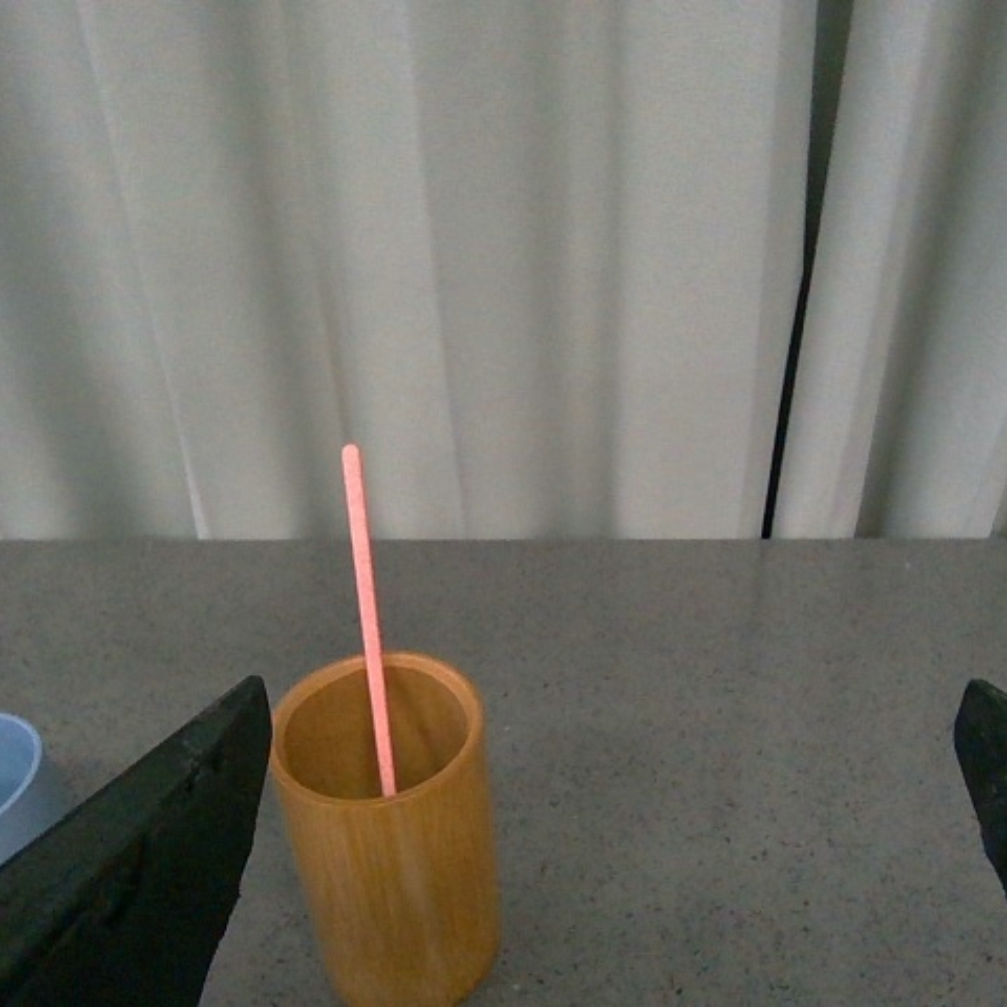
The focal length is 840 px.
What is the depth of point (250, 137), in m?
0.532
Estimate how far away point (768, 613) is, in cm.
57.0
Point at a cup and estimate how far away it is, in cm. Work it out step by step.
Location: (393, 869)
Endpoints: (289, 839), (490, 823)
Apparent span = √((490 - 289)² + (839 - 823)²) = 202 px
True span ≈ 7.2 cm
Distance = focal length × true span / apparent span = 840 × 7.2 / 202 = 29.9 cm
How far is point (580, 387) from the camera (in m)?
0.623
